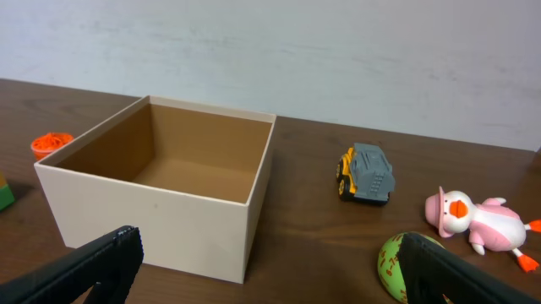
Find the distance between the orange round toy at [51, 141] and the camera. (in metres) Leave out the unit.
0.393

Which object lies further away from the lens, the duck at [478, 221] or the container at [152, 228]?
duck

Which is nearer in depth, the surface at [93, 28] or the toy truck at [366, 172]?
toy truck at [366, 172]

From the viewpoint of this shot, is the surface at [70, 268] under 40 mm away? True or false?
False

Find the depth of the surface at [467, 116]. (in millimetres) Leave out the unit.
564

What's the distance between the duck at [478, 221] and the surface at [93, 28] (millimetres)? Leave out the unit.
729

